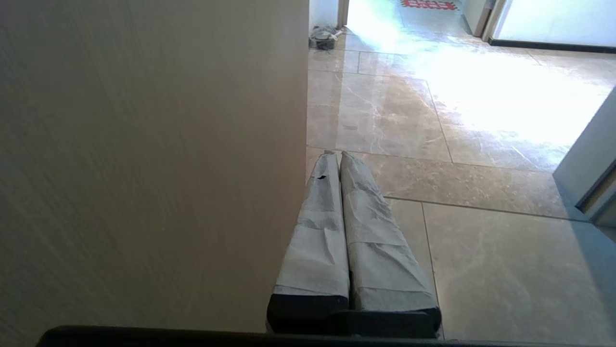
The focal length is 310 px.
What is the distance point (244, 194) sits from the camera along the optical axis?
1.329 feet

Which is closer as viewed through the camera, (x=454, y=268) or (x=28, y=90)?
(x=28, y=90)

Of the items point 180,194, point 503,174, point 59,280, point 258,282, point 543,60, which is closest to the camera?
point 59,280

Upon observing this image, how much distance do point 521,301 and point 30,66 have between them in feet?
3.361

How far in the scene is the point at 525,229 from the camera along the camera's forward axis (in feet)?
3.282

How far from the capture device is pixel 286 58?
579mm

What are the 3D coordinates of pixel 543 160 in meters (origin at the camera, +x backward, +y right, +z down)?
(-1.286, 0.974, -0.074)

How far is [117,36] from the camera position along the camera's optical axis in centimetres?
15.7

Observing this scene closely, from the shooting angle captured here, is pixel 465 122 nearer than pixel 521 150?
No

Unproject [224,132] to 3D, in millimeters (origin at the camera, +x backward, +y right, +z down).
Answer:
(-314, -84, -46)

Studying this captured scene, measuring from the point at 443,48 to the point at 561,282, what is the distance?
1963 millimetres

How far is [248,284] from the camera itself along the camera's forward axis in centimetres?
47.7

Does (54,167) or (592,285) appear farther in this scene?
(592,285)

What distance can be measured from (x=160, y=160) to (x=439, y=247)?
0.904 m

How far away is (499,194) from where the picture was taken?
1120 millimetres

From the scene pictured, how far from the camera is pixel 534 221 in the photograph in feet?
3.369

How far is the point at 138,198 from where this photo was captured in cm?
19.0

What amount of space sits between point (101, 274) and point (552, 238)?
1.199 metres

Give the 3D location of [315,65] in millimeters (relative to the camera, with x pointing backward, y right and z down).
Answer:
(-1995, 46, -719)

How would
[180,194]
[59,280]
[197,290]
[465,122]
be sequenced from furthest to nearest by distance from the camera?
[465,122], [197,290], [180,194], [59,280]

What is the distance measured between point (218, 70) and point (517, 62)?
250.1 cm

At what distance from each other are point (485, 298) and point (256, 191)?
710mm

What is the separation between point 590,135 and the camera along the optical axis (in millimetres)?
1048
